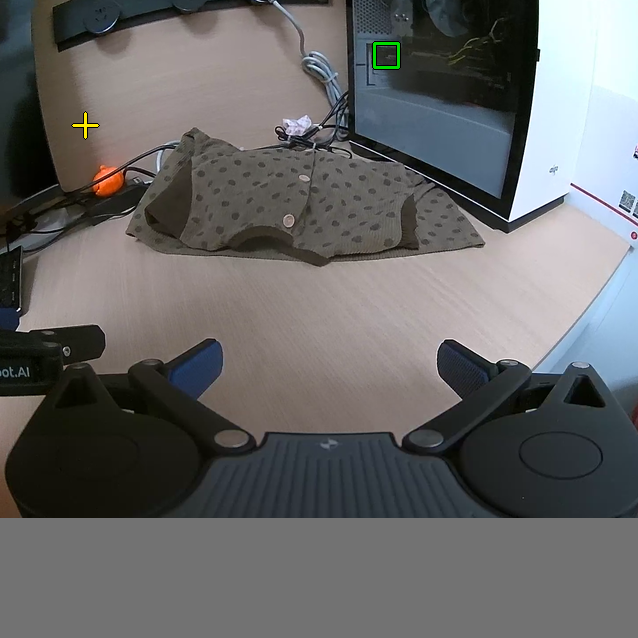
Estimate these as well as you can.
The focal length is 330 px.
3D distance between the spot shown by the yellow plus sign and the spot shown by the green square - 51.2 cm.
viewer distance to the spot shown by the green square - 44.9 cm.
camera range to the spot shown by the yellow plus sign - 41.9 cm.
